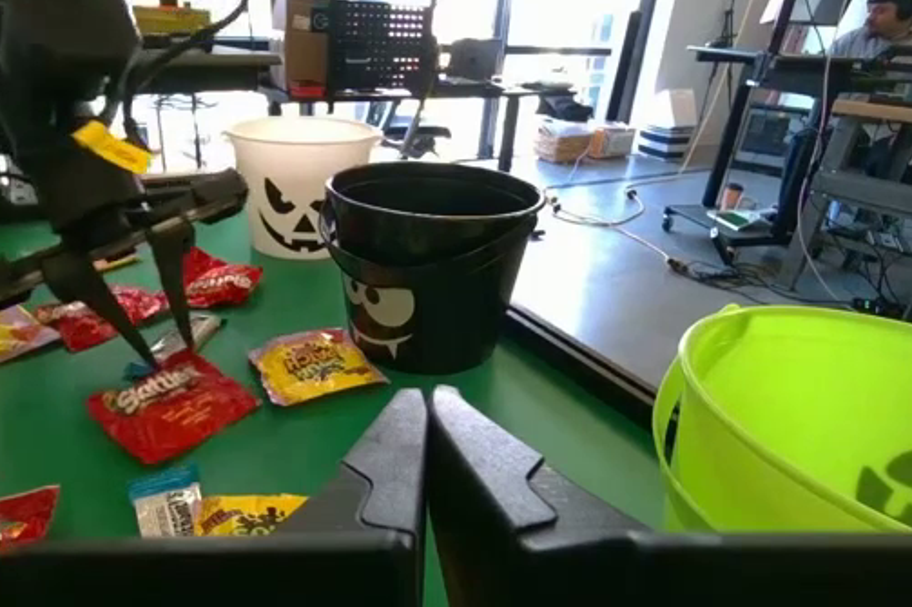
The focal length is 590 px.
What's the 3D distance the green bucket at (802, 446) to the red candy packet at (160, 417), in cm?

32.3 centimetres

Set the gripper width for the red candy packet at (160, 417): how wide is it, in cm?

7.4 centimetres

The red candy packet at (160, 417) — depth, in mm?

337 millimetres

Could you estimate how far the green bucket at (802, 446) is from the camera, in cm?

26.3 centimetres

